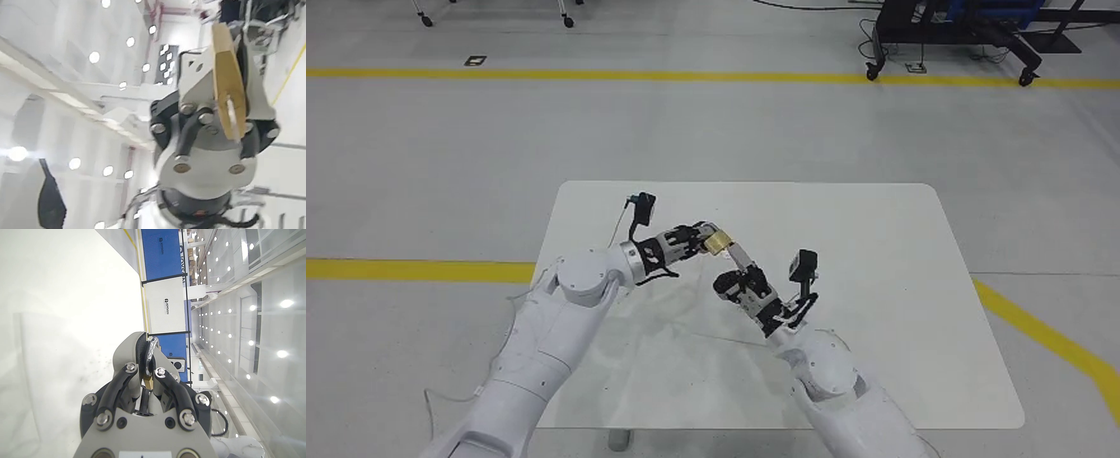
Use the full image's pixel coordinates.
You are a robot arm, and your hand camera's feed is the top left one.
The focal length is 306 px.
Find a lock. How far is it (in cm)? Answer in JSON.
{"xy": [227, 79], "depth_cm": 14.4}
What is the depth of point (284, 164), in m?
2.320
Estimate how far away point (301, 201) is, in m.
2.259
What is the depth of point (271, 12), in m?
4.313
